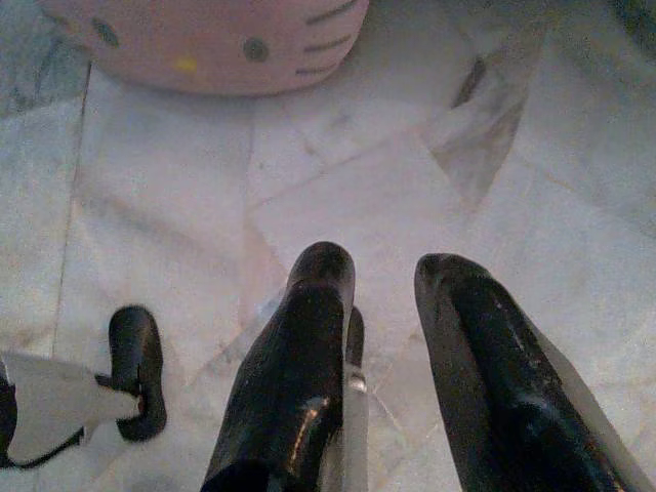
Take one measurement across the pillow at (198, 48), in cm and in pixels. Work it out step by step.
Real size ≈ 36.9 cm
Opposite edges: (84, 48), (351, 48)
Size in pixels = 351 - 84 = 267 px
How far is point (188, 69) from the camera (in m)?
0.546
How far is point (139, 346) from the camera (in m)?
0.583
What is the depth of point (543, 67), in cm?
68.8
